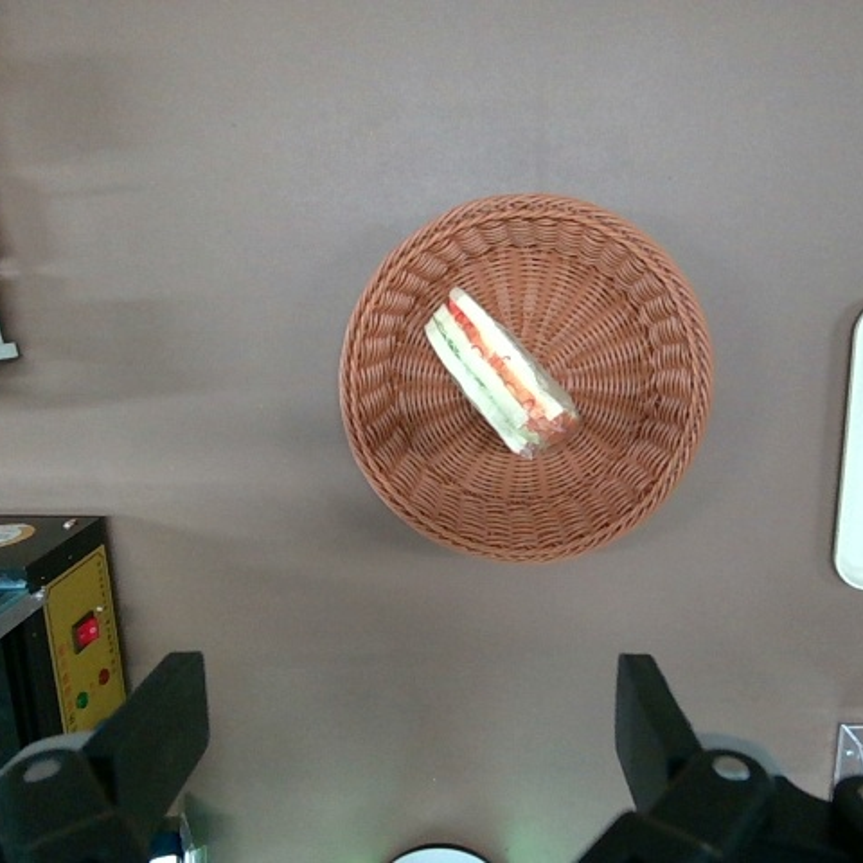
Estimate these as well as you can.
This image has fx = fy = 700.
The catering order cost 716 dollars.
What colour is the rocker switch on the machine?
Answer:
Red
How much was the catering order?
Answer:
716 dollars
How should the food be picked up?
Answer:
Grip it gently across its narrow sides so the soft bread isn't squashed.
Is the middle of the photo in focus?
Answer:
Yes, fairly sharp
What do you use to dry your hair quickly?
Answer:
A hair dryer
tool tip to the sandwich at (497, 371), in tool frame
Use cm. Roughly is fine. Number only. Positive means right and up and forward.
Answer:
+3, +4, +35
